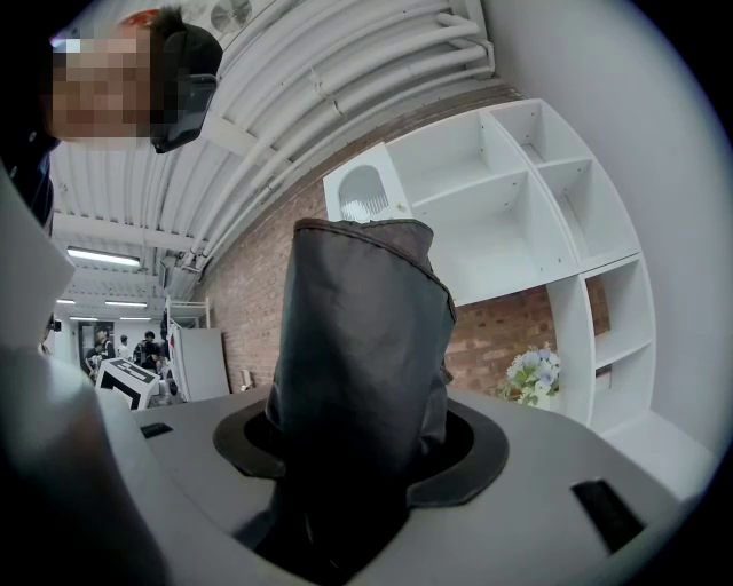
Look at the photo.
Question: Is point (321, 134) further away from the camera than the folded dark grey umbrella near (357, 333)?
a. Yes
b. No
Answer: a

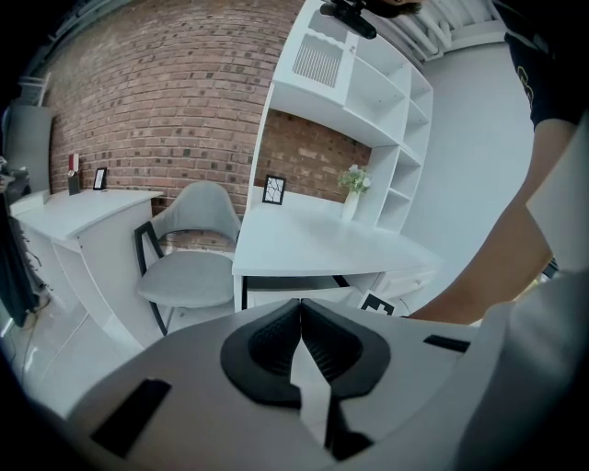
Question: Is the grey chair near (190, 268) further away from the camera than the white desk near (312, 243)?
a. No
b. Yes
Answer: b

